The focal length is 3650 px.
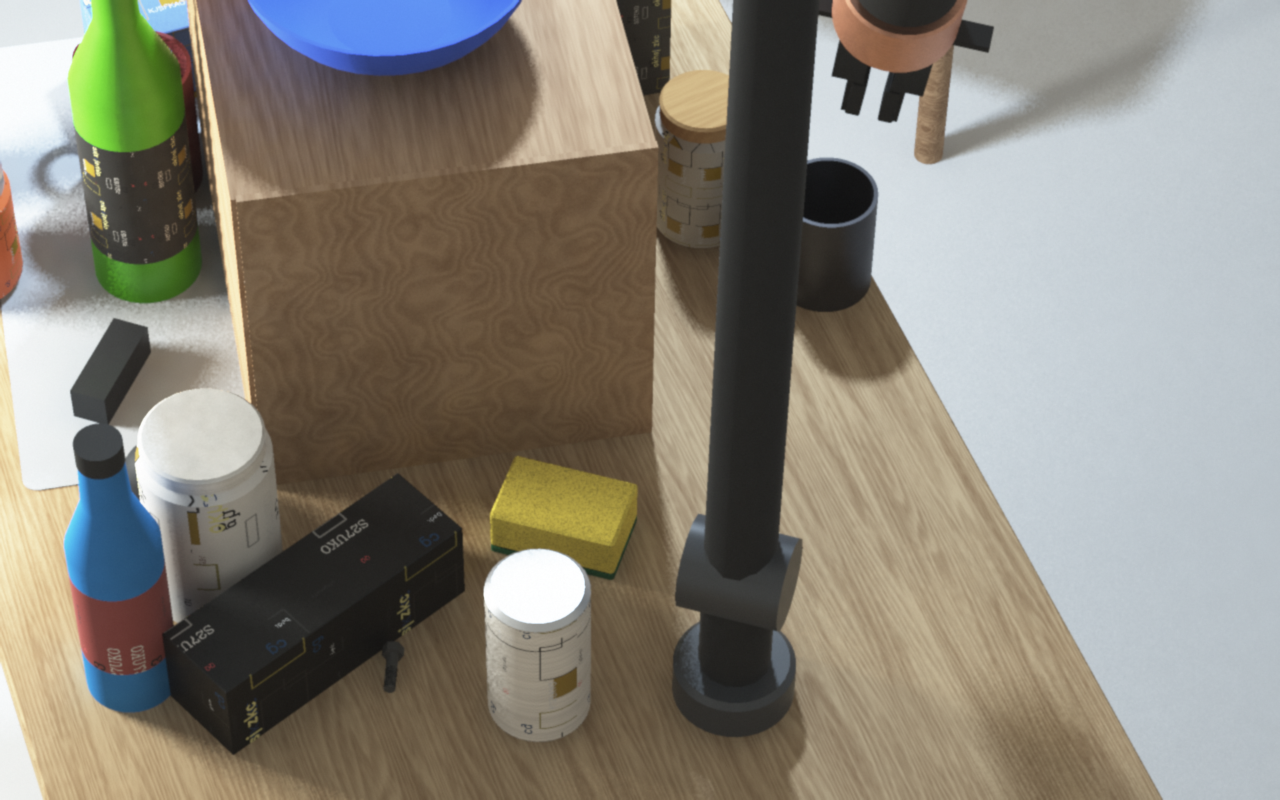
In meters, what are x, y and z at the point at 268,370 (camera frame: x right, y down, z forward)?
(-0.242, -0.019, 2.377)

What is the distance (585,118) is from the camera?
7.580 feet

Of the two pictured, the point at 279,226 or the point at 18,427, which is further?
the point at 18,427

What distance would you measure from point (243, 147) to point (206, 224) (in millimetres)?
343

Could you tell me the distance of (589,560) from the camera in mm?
2404

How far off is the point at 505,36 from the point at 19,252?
0.430 m

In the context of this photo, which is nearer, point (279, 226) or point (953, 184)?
point (279, 226)

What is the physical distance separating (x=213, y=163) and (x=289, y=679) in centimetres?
38.9

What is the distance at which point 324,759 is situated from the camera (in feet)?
7.597

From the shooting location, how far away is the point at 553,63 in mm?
2344

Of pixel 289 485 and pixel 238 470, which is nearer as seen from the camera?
pixel 238 470

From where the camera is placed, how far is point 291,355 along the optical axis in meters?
2.371

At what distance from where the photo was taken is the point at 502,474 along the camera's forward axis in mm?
2474

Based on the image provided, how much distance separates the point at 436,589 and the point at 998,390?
107.0cm

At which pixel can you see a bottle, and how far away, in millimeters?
(117,579), 2236 millimeters

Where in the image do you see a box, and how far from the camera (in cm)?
[314, 613], 230.8 cm

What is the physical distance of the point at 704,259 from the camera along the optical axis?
2.609 metres

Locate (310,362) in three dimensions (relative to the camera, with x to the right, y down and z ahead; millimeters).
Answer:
(-215, -24, 2379)

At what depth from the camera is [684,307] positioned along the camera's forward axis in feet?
8.457
